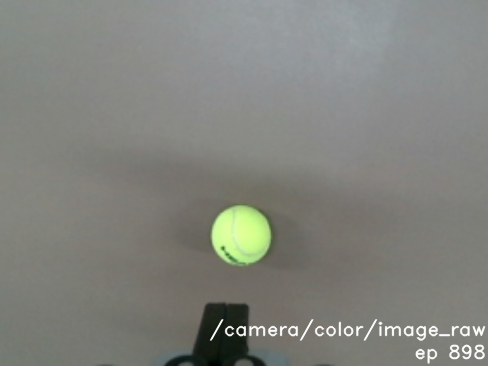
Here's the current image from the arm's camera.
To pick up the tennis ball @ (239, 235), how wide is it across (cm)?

approximately 6.6 cm

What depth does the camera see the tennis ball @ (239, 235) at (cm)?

approximately 47.2 cm

